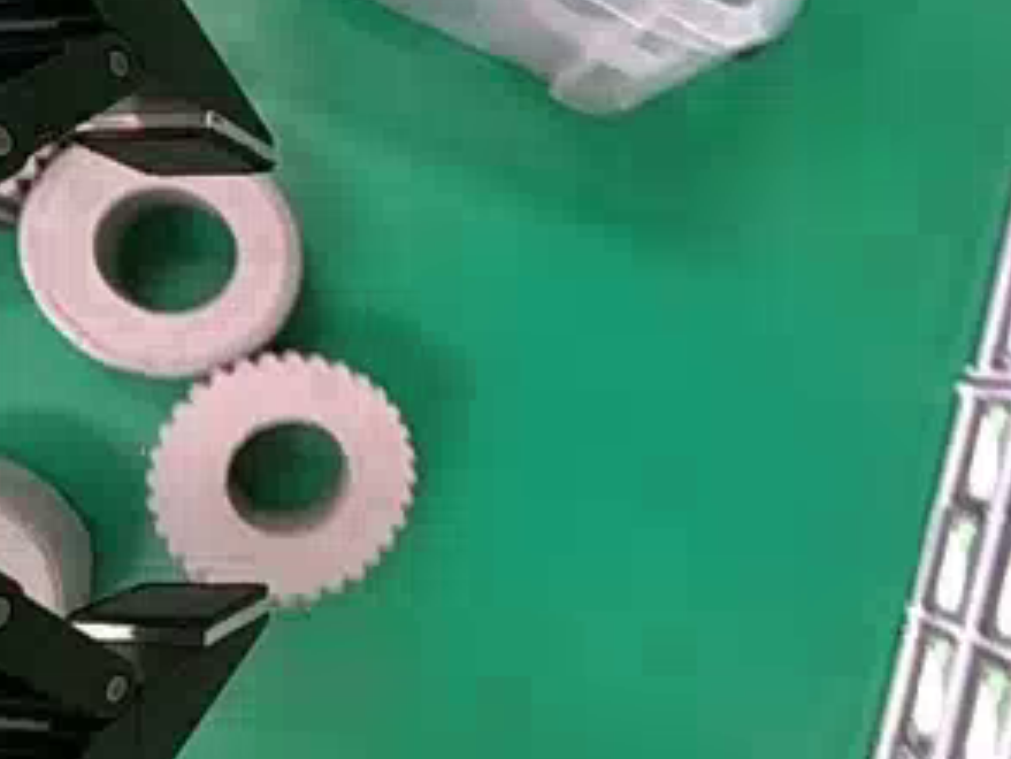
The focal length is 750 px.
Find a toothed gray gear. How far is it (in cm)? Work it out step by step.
Pixel: (274, 391)
Opposite edges: (161, 440), (406, 511)
Apparent size = sqrt((406 - 161)^2 + (511 - 440)^2) = 255 px
Real size: about 10.1 cm
Distance = focal length * real size / apparent size = 750 * 10.1 / 255 = 29.7 cm
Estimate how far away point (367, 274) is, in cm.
36.8
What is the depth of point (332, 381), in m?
0.317
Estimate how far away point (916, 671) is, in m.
0.502
